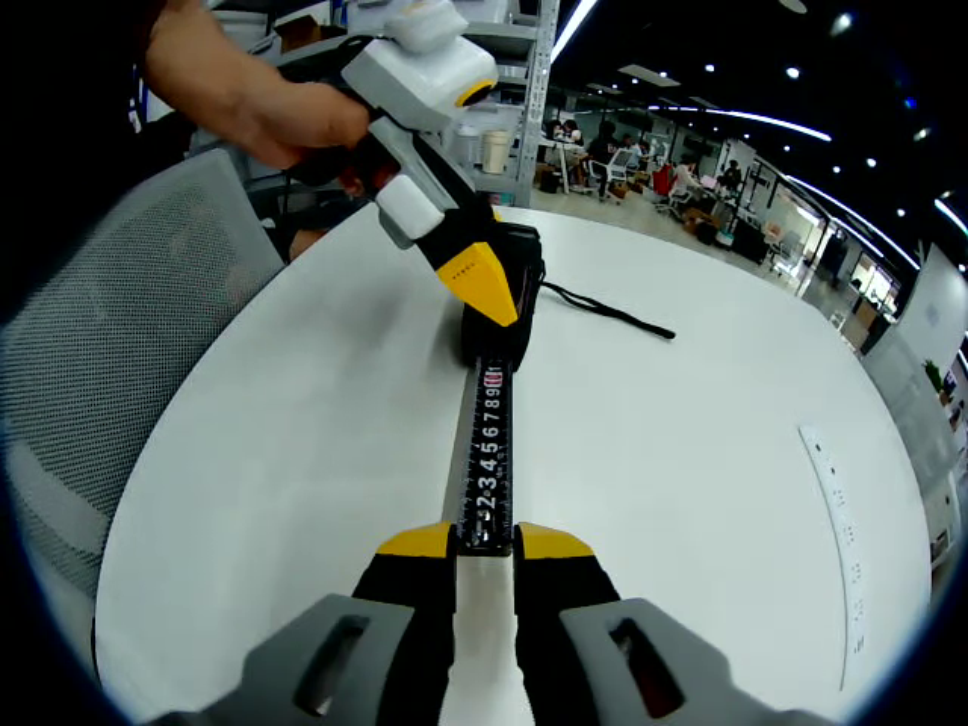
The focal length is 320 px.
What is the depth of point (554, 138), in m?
3.728
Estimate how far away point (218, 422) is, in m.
0.164
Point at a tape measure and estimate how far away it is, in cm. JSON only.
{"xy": [486, 522], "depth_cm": 11.9}
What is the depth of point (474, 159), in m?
0.939
